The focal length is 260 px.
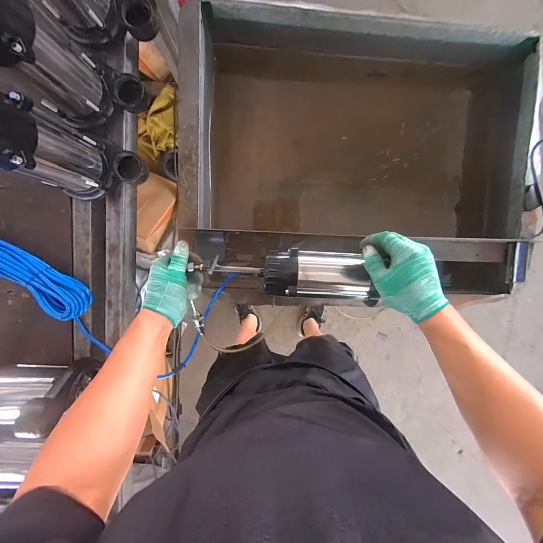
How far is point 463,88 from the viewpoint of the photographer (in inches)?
26.16

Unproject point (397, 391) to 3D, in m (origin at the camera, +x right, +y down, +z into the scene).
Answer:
(0.692, 0.652, 1.398)

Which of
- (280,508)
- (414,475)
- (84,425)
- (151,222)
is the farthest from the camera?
(151,222)

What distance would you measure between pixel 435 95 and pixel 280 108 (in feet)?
1.364

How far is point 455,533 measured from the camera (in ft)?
0.619

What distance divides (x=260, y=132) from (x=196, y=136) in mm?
242

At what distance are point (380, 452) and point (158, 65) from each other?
1341mm

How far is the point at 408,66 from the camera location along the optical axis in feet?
2.180

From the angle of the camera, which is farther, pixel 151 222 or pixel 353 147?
pixel 151 222

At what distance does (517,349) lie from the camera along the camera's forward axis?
130.0cm

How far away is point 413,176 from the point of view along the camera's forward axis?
682mm

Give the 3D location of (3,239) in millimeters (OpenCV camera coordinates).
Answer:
(-524, -63, 527)

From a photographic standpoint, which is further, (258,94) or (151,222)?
(151,222)

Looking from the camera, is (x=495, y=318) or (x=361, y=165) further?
(x=495, y=318)

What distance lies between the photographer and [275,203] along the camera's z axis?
725mm

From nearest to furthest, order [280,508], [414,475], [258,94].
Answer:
[280,508], [414,475], [258,94]

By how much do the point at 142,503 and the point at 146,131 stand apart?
124.3 cm

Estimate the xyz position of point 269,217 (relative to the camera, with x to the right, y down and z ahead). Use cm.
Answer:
(-0.2, -15.3, 72.8)

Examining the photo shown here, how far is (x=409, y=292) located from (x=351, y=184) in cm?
44.5

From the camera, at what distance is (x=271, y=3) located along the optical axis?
1.624 feet

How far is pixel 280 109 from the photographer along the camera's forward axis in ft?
2.259

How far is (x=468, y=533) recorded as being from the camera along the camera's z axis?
19.0 cm

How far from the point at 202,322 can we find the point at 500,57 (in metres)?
0.899
